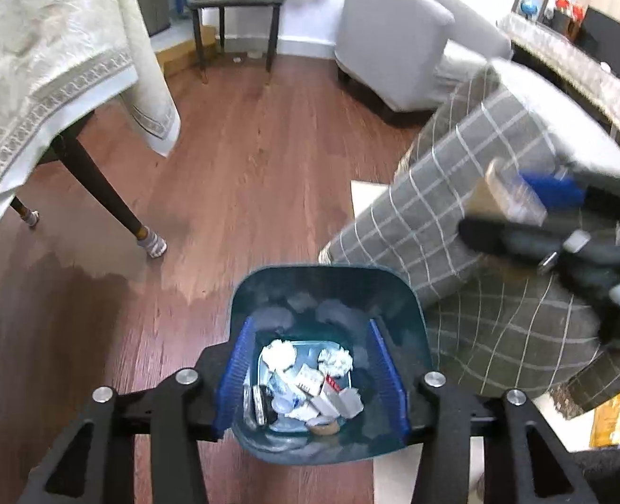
From the viewpoint of this photo, point (493, 78) is 24.2 cm away.
The camera is separated from point (467, 151) by 25.5 cm.
The straight-line distance between point (332, 333) and point (471, 400) is 49.3 cm.
The distance from the camera to point (375, 207) is 38.3 cm.
